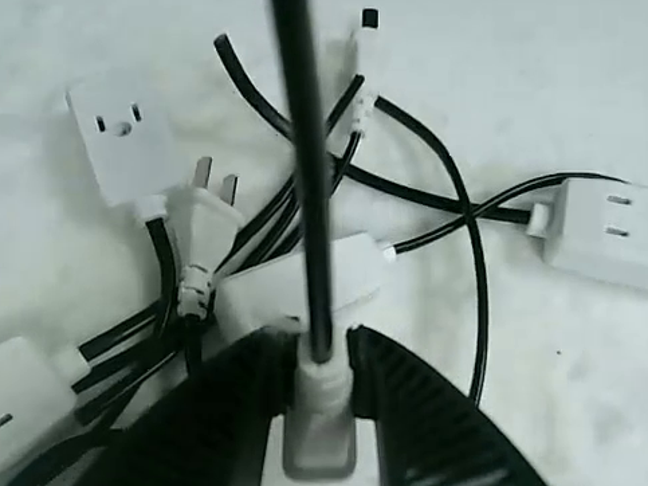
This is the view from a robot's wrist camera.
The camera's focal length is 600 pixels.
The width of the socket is three centimetres.
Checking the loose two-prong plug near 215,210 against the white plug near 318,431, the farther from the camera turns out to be the loose two-prong plug.
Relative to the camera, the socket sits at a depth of twenty centimetres.
